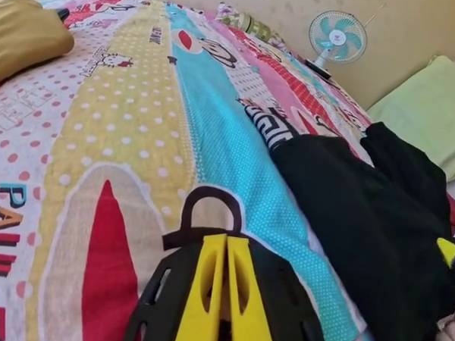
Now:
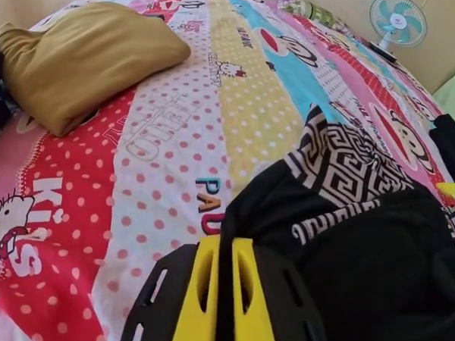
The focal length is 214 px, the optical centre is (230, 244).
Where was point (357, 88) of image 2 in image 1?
[279, 92]
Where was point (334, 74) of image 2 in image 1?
[253, 76]
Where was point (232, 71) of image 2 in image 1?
[116, 62]
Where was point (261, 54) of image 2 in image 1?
[166, 49]
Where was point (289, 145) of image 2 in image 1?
[150, 142]
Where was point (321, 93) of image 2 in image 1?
[229, 90]
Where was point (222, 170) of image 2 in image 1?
[36, 174]
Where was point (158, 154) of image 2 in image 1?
out of view
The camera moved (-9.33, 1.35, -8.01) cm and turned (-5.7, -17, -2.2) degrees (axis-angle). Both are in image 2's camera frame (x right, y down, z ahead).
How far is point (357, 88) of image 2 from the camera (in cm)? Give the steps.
Same point in image 1: (279, 92)
Lens distortion: too large to triangulate
Depth by eye ≈ 44.3 cm
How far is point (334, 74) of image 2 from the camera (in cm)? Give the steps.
Same point in image 1: (253, 76)
Lens distortion: too large to triangulate
Depth by eye ≈ 43.7 cm
